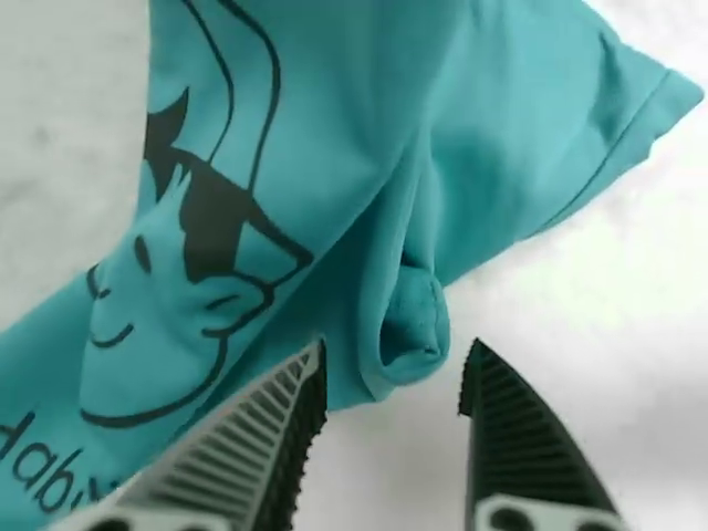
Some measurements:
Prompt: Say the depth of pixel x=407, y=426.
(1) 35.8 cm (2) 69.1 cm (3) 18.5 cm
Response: (3)

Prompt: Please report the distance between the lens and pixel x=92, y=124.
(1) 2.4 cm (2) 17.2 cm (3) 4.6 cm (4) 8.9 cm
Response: (2)

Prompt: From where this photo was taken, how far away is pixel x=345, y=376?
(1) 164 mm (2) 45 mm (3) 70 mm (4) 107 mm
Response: (1)

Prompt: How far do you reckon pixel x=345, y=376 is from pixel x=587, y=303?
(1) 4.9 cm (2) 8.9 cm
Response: (2)

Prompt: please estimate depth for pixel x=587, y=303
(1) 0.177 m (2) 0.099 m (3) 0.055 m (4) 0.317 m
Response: (1)

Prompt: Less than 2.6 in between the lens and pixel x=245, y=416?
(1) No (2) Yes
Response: (1)

